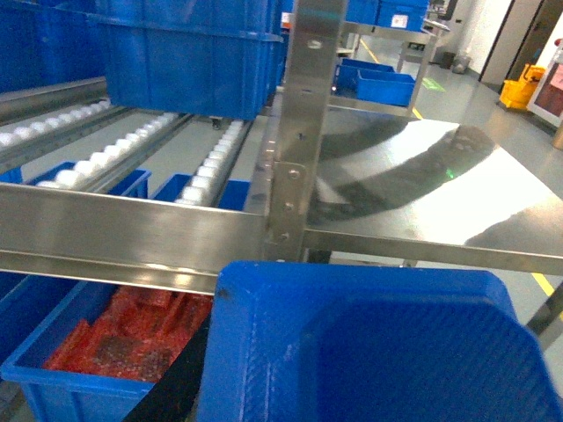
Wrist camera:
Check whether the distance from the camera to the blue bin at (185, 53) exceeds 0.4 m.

yes

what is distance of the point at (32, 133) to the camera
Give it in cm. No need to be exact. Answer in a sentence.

The z-distance from the camera to the point at (32, 133) is 53 cm.

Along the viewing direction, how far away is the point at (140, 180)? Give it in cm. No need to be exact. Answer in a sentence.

The camera is separated from the point at (140, 180) by 129 cm.

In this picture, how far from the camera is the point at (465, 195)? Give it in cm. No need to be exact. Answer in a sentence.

The point at (465, 195) has a depth from the camera of 70 cm.

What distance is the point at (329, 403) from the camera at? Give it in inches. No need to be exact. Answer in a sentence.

From the lens, the point at (329, 403) is about 3 in away.

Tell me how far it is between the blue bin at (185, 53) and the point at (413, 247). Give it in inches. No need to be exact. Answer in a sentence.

The vector from the blue bin at (185, 53) to the point at (413, 247) has a length of 22 in.

